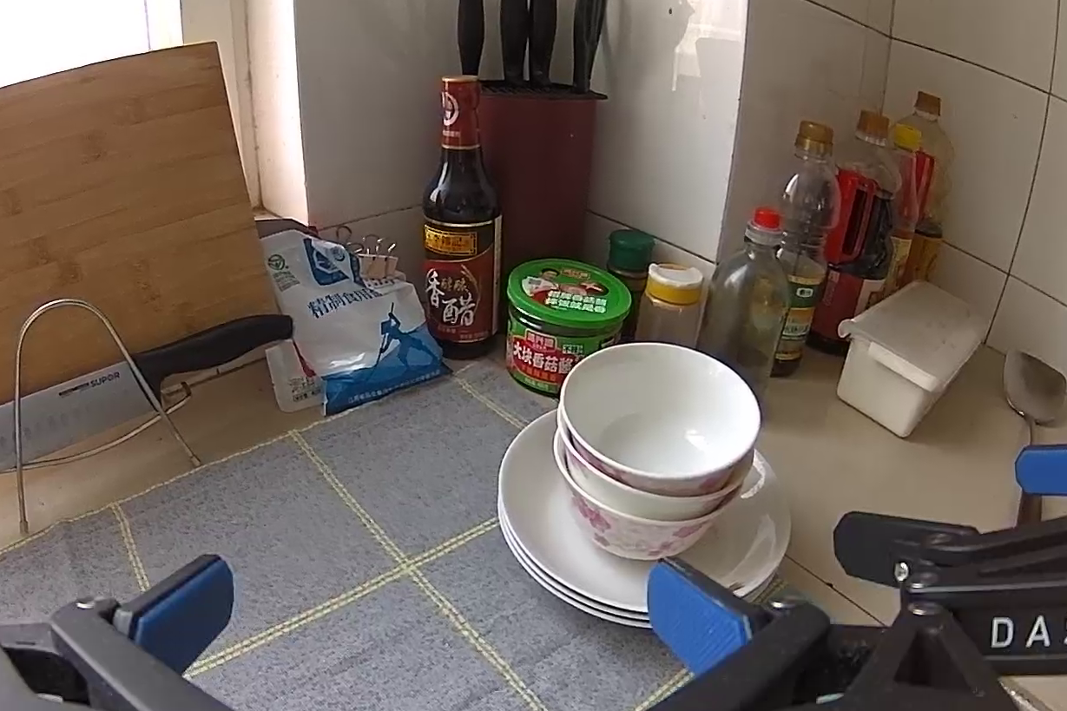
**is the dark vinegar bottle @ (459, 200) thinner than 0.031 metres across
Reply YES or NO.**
NO

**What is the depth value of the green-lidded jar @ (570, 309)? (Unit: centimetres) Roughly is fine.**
Approximately 50 centimetres.

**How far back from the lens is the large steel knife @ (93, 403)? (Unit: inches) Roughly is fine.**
Maybe 16 inches.

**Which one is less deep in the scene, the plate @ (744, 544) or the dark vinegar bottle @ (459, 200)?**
The plate is nearer.

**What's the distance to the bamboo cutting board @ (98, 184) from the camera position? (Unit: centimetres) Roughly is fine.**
Estimated at 40 centimetres.

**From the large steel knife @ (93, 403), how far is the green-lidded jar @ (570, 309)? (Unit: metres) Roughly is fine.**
Close to 0.37 metres.

